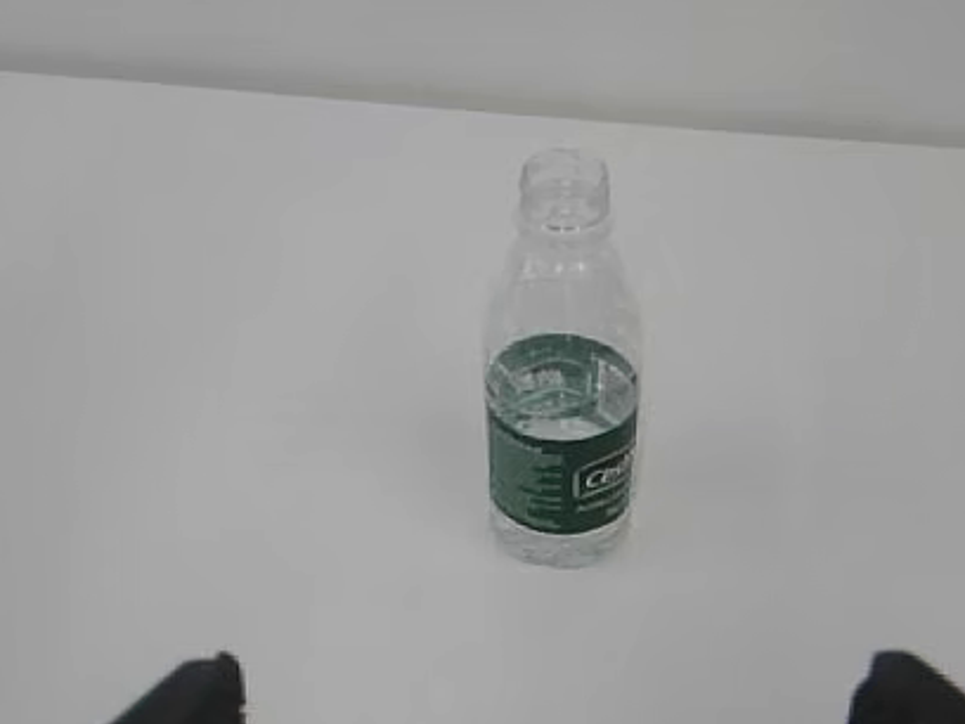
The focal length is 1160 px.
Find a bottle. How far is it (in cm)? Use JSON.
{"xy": [566, 320], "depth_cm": 39.5}
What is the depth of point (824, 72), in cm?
69.2
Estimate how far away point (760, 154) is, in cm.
67.1
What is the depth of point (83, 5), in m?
0.722
